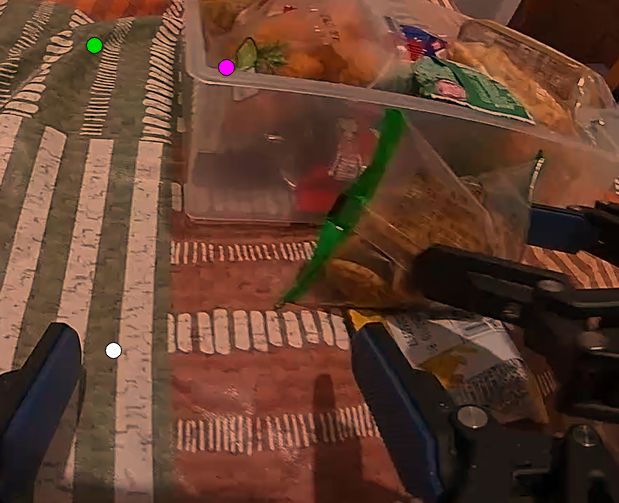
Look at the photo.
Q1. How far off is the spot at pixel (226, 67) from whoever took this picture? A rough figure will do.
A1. 17 cm

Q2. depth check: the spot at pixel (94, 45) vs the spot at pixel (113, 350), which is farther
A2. the spot at pixel (94, 45)

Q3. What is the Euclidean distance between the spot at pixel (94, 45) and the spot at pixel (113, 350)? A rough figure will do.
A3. 17 cm

